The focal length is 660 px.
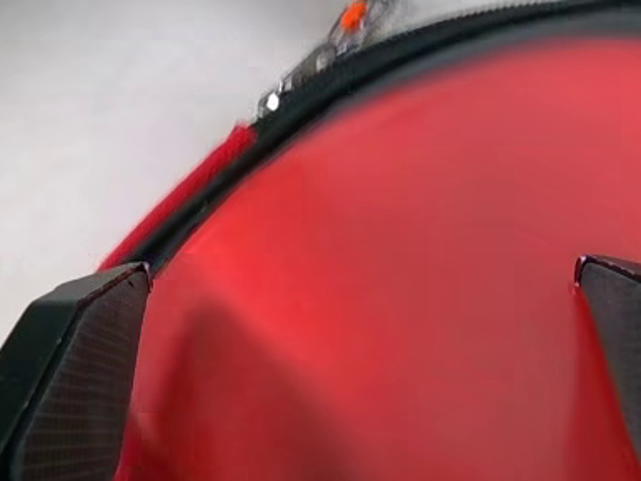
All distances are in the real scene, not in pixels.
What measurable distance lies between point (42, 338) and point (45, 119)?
0.398 feet

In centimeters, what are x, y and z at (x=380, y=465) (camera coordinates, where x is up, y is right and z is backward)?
(-3.2, 0.9, -9.4)

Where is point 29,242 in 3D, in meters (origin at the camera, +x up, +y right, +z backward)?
(0.000, -0.069, -0.153)

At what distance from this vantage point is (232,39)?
180 millimetres

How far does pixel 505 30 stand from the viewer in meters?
0.14

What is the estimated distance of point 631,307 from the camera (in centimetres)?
8.9

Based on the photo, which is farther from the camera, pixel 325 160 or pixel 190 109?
pixel 190 109

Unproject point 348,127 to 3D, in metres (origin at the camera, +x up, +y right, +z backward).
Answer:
(0.022, 0.006, -0.129)

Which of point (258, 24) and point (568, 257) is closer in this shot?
point (568, 257)

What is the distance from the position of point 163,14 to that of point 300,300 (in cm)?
11.9

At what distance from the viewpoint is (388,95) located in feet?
0.44

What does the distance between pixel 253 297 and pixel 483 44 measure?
0.242 feet

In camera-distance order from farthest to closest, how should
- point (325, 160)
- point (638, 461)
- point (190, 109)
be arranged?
point (190, 109)
point (325, 160)
point (638, 461)

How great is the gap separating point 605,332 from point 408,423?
0.03m

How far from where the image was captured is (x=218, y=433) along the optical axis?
98 mm

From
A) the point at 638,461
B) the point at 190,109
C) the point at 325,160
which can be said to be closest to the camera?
the point at 638,461

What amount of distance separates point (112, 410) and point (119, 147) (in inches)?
3.88

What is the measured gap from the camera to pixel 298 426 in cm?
9.8

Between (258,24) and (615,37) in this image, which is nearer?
(615,37)

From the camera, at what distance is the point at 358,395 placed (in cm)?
9.9

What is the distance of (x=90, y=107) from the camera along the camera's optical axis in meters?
0.17

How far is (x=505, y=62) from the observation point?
13.4 cm

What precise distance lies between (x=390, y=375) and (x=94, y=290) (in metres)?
0.05
